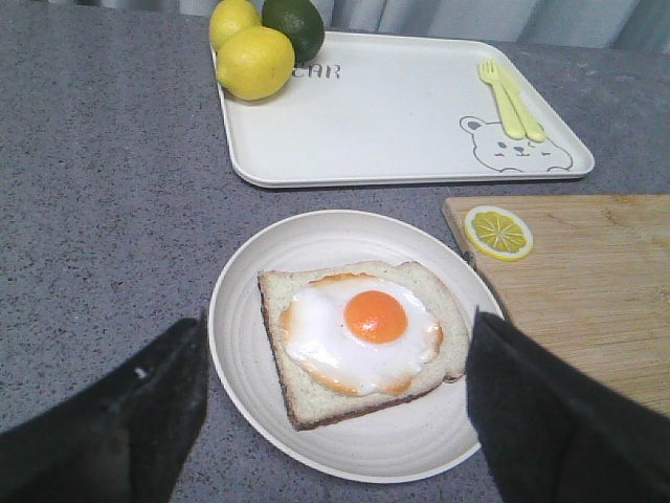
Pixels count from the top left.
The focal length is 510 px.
> Quick one: is the fried egg seen at (357, 330) under 1.4 inches wide?
No
> Estimate how far from the lens the plate seen at (412, 440) is. (Unit: inches)
Roughly 12.2 inches
> whats closer to the camera the lime seen at (296, 18) or the lemon seen at (498, 233)
The lemon
